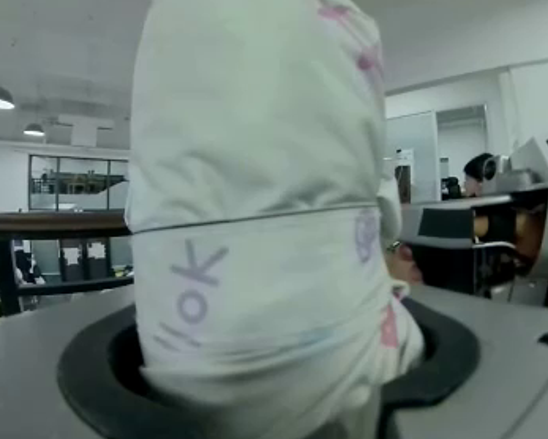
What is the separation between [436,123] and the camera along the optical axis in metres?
3.87

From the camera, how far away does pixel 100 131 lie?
487.7 centimetres

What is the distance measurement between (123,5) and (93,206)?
5.27m

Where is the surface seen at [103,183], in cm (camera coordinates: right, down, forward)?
(-466.9, -76.8, 570.7)

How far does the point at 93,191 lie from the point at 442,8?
8.03 metres

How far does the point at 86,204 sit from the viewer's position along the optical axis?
217.62 inches

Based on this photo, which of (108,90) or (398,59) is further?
(108,90)

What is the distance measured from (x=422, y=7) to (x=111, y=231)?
3457mm

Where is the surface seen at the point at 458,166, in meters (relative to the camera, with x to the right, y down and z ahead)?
(3.665, -0.867, 3.968)

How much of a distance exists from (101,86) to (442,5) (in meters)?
6.22

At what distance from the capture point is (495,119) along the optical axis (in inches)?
114.95

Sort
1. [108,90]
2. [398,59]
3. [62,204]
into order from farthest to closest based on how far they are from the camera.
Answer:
[62,204] → [108,90] → [398,59]

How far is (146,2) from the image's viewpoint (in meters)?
2.11

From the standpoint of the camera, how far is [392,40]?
213.4 cm

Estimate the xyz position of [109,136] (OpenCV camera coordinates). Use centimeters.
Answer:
(-422.6, -192.2, 511.7)

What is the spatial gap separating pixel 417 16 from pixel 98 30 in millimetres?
4526

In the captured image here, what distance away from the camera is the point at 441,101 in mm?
3446

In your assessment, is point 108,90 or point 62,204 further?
point 62,204

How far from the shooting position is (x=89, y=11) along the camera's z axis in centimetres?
199.3

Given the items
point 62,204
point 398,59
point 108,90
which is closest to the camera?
point 398,59

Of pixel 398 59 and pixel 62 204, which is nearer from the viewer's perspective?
pixel 398 59

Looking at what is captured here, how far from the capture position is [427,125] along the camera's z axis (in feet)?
12.49

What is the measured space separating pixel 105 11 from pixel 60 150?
160.96 inches
